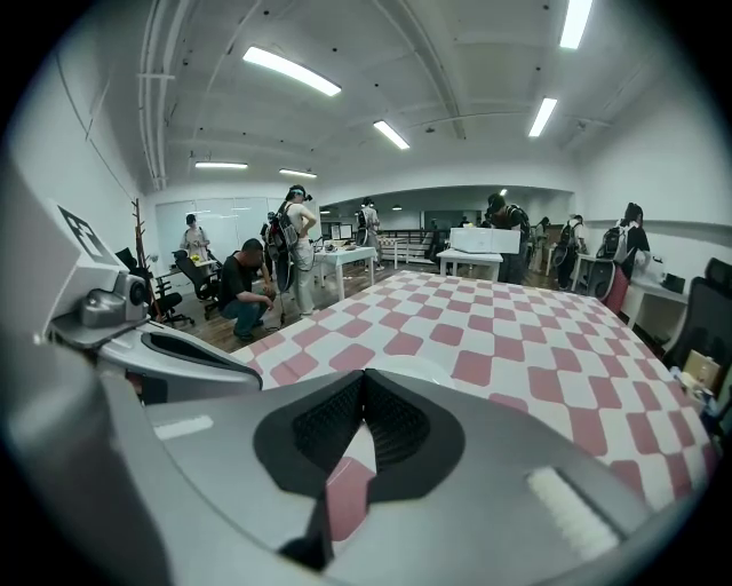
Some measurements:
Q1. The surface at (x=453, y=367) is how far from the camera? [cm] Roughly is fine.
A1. Approximately 27 centimetres.

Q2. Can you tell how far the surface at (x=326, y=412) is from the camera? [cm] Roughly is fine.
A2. Approximately 7 centimetres.

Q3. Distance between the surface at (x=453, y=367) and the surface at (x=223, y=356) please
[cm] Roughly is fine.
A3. Approximately 32 centimetres.

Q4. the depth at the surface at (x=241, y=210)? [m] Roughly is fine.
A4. Approximately 4.00 metres.

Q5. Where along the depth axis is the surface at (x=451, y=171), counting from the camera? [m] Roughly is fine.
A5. Approximately 3.53 metres.

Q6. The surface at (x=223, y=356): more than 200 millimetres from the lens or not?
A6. No.

